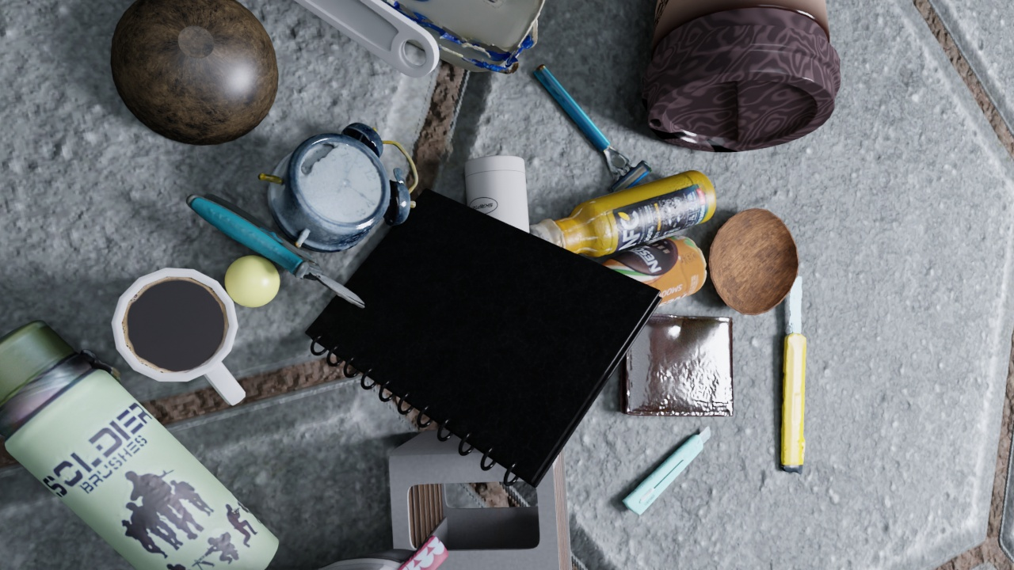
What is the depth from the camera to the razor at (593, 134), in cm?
68.8
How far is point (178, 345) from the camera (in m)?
0.48
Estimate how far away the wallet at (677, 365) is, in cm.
70.2
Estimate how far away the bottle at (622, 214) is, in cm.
67.3
